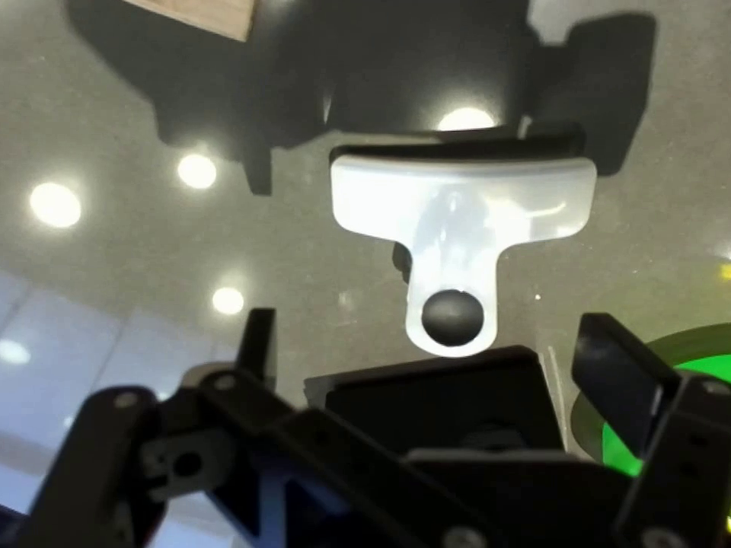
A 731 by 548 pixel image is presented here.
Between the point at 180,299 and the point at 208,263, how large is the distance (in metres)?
0.028

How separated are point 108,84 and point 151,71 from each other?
18mm

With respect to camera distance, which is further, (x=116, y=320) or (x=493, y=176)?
(x=116, y=320)

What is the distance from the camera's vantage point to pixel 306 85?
7.53 inches

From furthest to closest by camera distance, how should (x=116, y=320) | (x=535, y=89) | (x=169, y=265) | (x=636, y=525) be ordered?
(x=116, y=320), (x=169, y=265), (x=535, y=89), (x=636, y=525)

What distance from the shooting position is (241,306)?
25.9 cm

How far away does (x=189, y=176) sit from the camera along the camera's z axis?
8.52 inches

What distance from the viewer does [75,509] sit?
0.078 m

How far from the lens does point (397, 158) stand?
207 mm

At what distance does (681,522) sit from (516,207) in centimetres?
13.2

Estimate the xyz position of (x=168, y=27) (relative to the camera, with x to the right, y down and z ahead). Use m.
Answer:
(-0.065, -0.082, 0.181)

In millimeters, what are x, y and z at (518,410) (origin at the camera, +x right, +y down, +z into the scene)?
(65, 59, 245)

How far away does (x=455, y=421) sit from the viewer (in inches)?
9.79

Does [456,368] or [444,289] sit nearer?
[444,289]

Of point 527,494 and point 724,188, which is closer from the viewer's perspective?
point 527,494

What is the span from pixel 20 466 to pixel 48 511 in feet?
1.194

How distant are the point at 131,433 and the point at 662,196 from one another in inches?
7.76

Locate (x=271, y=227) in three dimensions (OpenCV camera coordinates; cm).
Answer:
(-3.9, -2.0, 23.0)

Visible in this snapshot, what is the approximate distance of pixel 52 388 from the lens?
0.310 meters

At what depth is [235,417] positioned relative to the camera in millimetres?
102

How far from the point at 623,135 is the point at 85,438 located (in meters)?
0.187

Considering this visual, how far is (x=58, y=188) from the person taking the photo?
22.3cm

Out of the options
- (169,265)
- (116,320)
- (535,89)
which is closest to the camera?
(535,89)
